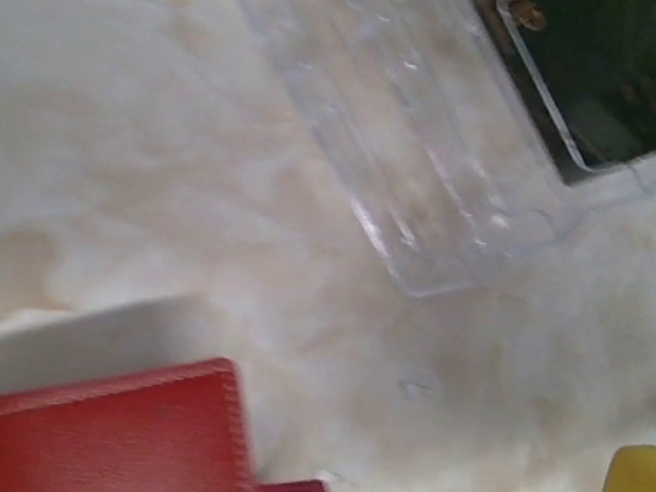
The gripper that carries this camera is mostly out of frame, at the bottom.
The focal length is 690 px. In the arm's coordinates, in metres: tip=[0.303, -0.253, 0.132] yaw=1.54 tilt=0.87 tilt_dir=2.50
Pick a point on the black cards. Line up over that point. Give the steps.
Black cards: at (635, 43)
Spot straight below the gripper: (39, 431)
Gap right in the image ~ 0.170 m
Gap up in the image ~ 0.126 m
Image right, in the arm's axes = (cos(yaw), sin(yaw)) = (cos(1.54), sin(1.54)) = (0.031, 1.000)
Image up, in the arm's axes = (-sin(yaw), cos(yaw)) = (-1.000, 0.031)
Move = gap right * image right + gap up * image up = 0.170 * (0.031, 1.000) + 0.126 * (-1.000, 0.031) = (-0.121, 0.174) m
New position = tip + move = (0.303, -0.253) + (-0.121, 0.174) = (0.182, -0.079) m
Distance to move = sqrt((-0.121)**2 + 0.174**2) = 0.212 m
Lined up already (within 0.02 m)? 0.212 >= 0.02, so no
